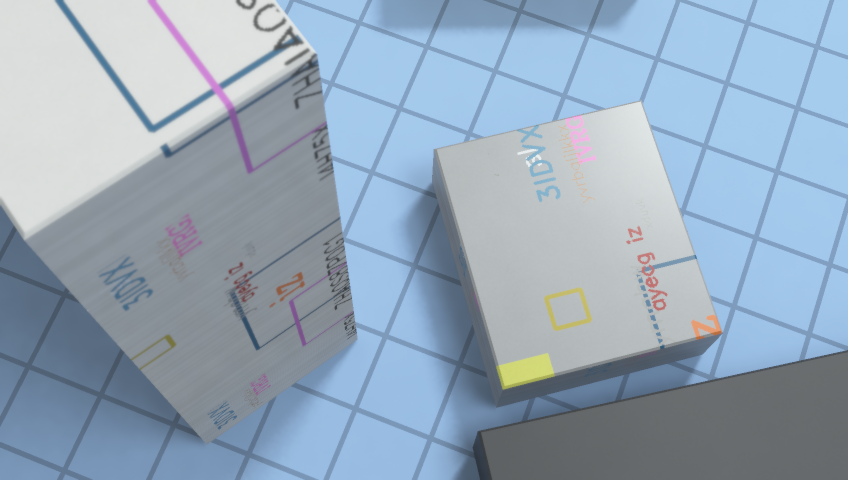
Work out how far the surface at (264,459) is from the camera's viewpoint. Use a full sentence.
Answer:
The depth of the surface at (264,459) is 16.1in.
Has the box @ (572,253) got more than 10in of space between it and the camera? Answer yes or no.
Answer:
Yes.
Does the surface at (286,5) lie beyond 10in of the camera? Answer yes or no.
Answer:
Yes.
What's the z-distance of the surface at (506,49) from the camera? Use a full sentence.
Answer:
The estimated depth of the surface at (506,49) from the camera is 18.1in.
Find the depth of the surface at (62,139). Use a full sentence.
Answer:
The surface at (62,139) sits 8.6in from the camera.
Say the depth of the surface at (672,359). Use a full sentence.
Answer:
The surface at (672,359) sits 16.4in from the camera.
Let me know the depth of the surface at (152,393). Use a full sentence.
Answer:
The distance from the camera to the surface at (152,393) comes out to 16.4in.
